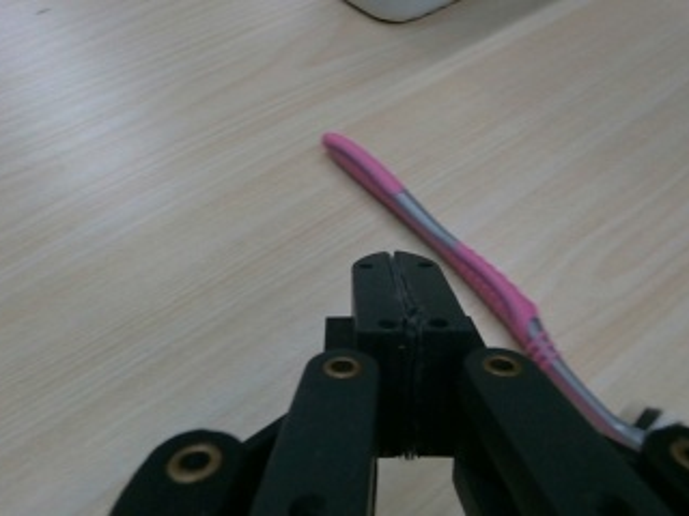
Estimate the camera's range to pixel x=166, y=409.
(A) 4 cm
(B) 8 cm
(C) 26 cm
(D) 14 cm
D
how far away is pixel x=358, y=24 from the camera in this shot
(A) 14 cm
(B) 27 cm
B
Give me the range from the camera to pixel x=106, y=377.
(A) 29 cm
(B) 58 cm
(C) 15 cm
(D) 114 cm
C
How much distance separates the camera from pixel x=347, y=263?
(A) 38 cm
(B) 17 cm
B
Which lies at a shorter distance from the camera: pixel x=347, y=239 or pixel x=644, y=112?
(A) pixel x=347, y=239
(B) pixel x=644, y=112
A
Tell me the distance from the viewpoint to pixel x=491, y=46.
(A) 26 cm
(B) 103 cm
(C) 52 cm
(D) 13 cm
A
